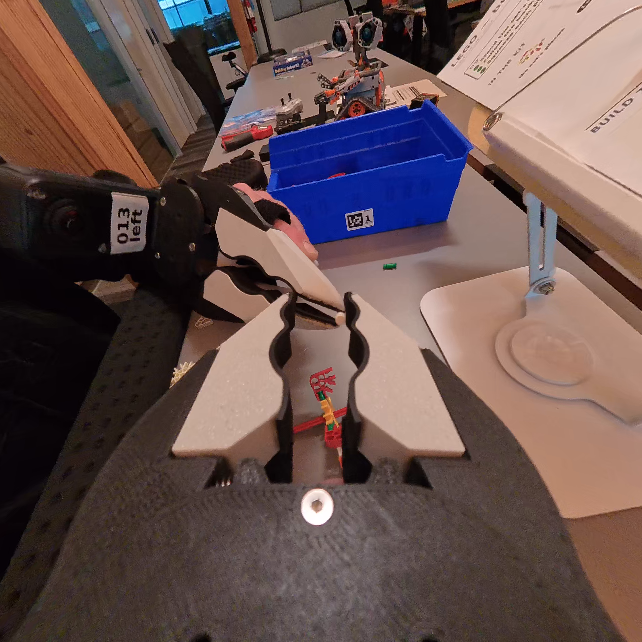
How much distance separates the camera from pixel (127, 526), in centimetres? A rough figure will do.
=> 5 cm
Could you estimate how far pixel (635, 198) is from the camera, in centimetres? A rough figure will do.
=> 11 cm
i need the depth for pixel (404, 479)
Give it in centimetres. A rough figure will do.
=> 7 cm
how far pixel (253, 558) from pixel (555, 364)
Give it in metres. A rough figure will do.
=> 0.29 m
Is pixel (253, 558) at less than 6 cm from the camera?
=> yes
